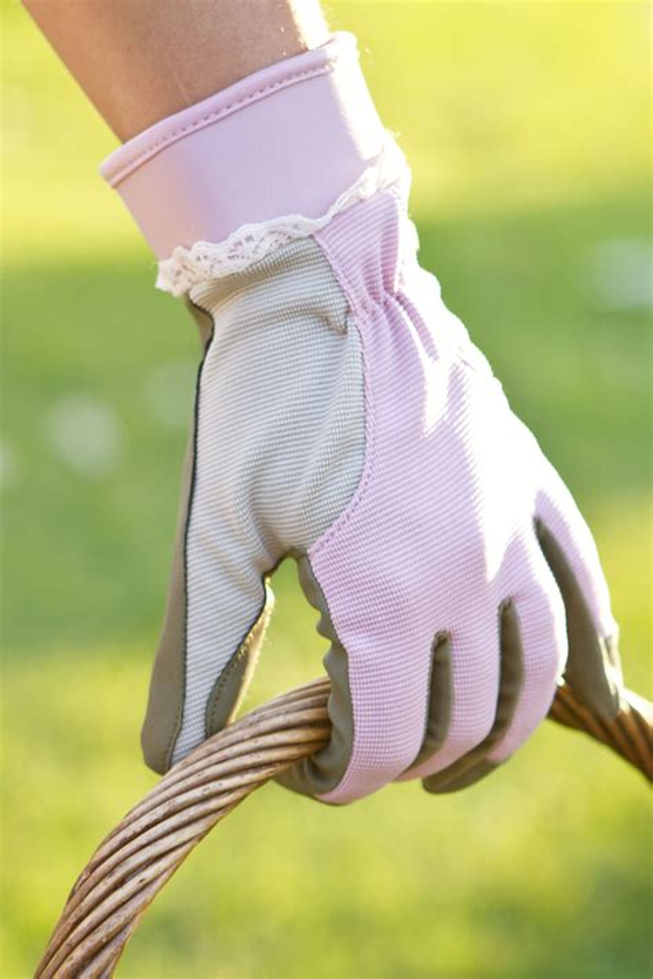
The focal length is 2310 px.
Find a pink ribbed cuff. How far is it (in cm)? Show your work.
Position in the image: (252, 152)
Edge pixels: (128, 207), (368, 94)
Size in the image = √((368 - 128)² + (207 - 94)²) = 265 px
Real size ≈ 7.0 cm
Distance = focal length × real size / size in the image = 2310 × 7.0 / 265 = 61.0 cm
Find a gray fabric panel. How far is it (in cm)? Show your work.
Position in the image: (265, 449)
Edge pixels: (182, 755), (310, 238)
Size in the image = √((310 - 182)² + (755 - 238)²) = 533 px
Real size ≈ 14.1 cm
Distance = focal length × real size / size in the image = 2310 × 14.1 / 533 = 61.1 cm
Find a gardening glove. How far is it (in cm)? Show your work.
Position in the image: (347, 453)
Edge pixels: (237, 84), (452, 784)
Size in the image = √((452 - 237)² + (784 - 84)²) = 732 px
Real size ≈ 19.4 cm
Distance = focal length × real size / size in the image = 2310 × 19.4 / 732 = 61.2 cm
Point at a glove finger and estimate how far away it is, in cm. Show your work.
Position in the image: (580, 601)
Edge pixels: (553, 471), (608, 716)
Size in the image = √((608 - 553)² + (716 - 471)²) = 251 px
Real size ≈ 7.1 cm
Distance = focal length × real size / size in the image = 2310 × 7.1 / 251 = 65.3 cm
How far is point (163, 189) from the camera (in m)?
0.612
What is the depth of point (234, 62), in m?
0.602
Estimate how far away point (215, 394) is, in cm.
62.6
